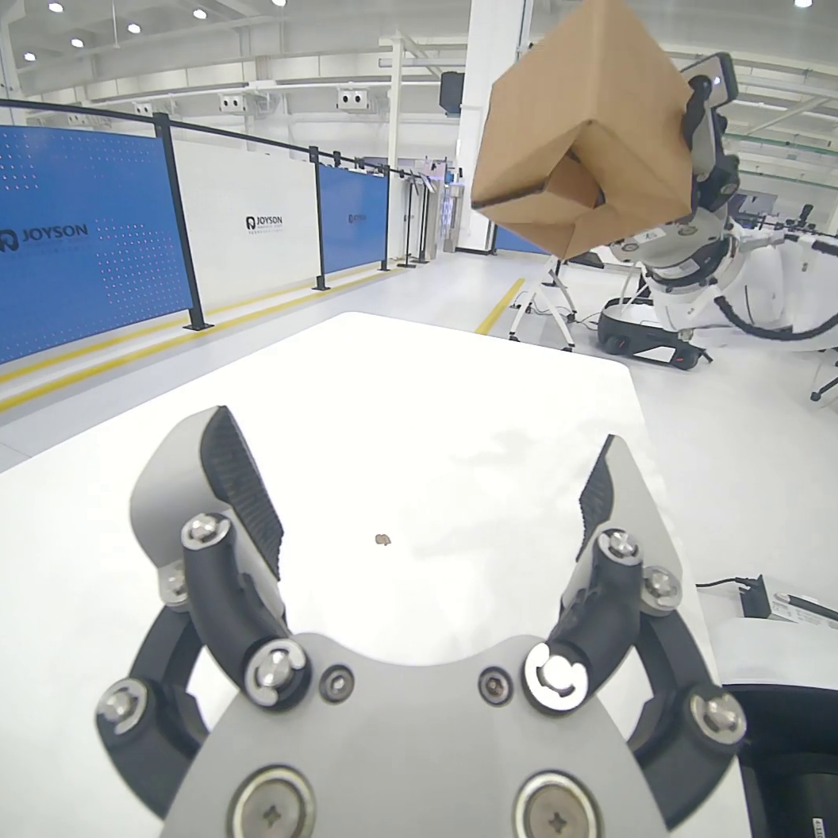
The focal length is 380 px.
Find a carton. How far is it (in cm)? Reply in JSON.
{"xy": [582, 164], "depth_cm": 17.0}
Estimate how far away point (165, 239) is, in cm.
211.5
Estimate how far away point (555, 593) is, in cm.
27.3
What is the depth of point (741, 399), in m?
2.157
